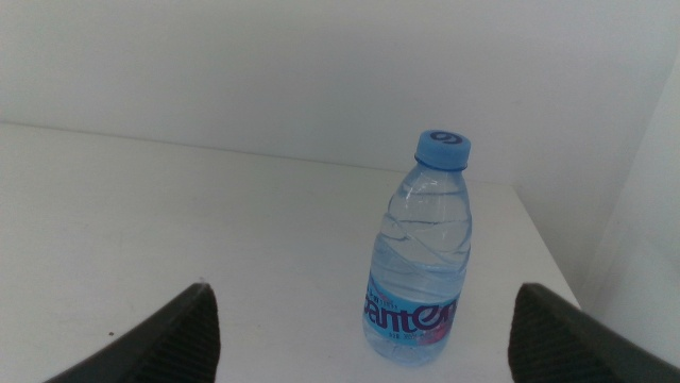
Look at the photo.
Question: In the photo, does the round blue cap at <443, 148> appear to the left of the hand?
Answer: Nope

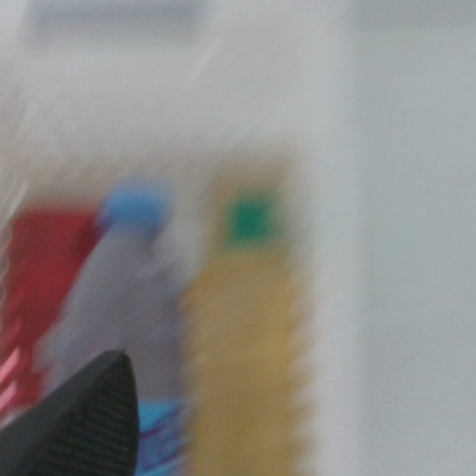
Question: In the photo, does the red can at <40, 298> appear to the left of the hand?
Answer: Yep

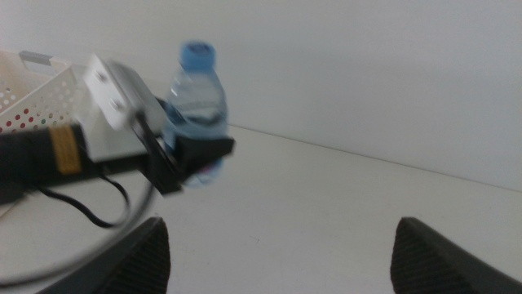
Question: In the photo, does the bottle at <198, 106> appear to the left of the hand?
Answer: Yep

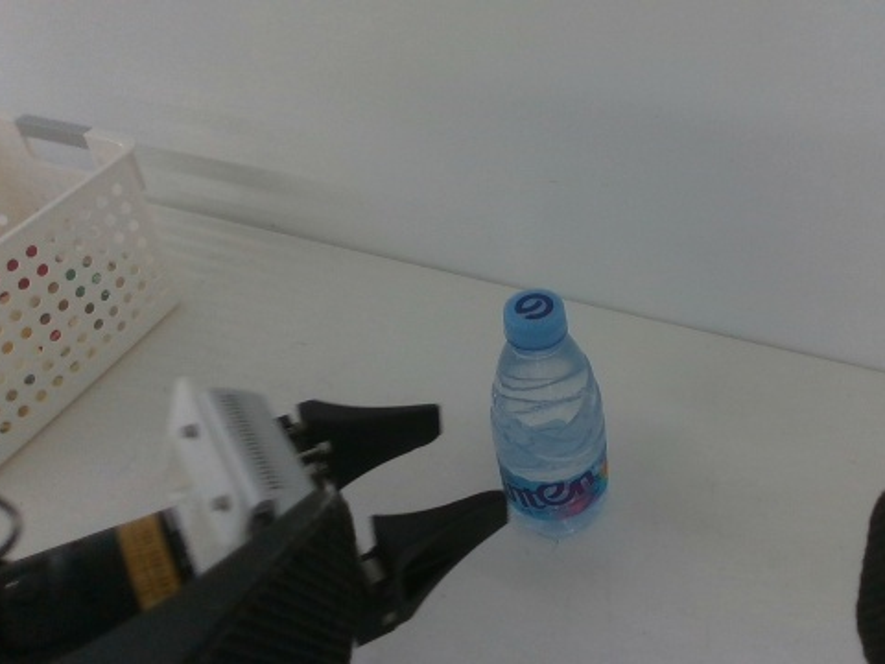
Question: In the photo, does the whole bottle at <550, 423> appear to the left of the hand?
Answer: Yep

